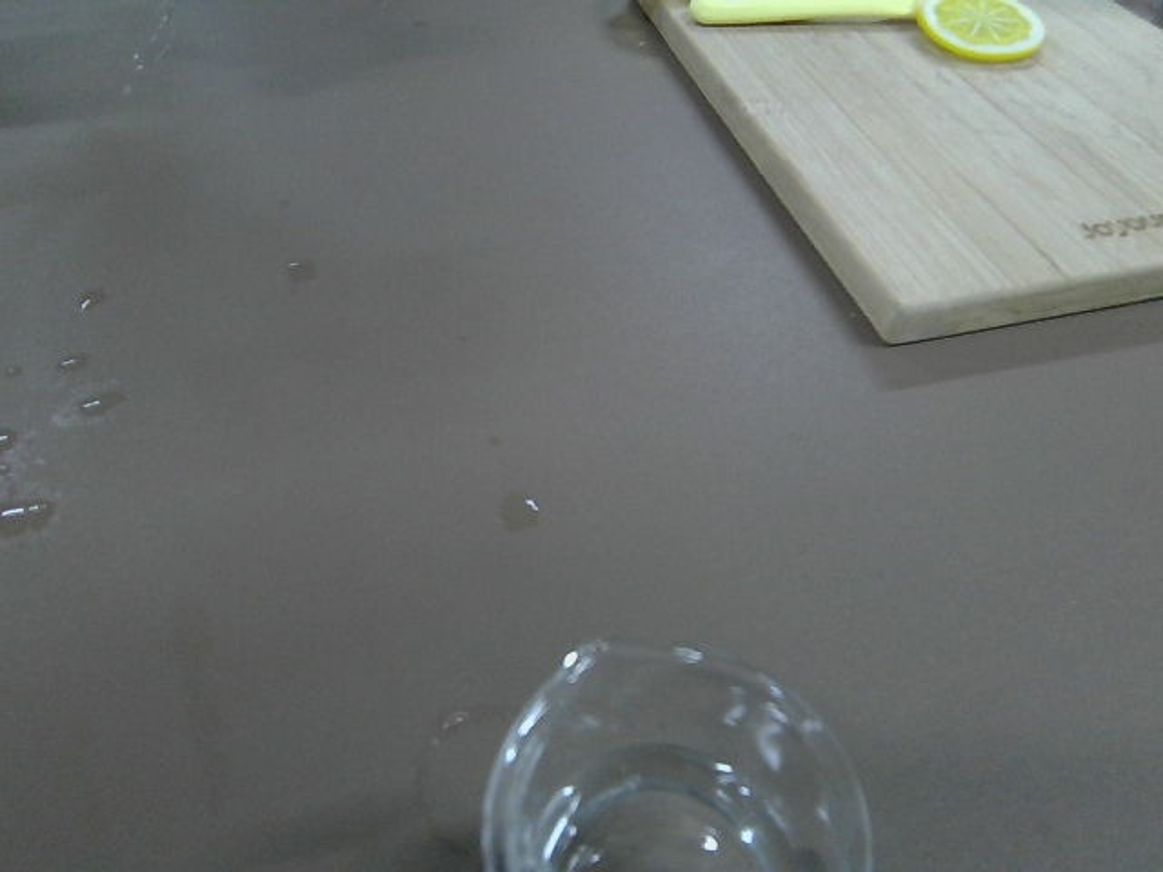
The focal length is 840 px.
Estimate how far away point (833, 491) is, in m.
0.248
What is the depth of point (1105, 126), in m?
0.358
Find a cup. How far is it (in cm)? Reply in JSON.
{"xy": [647, 762], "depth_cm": 16.6}
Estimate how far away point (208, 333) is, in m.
0.299
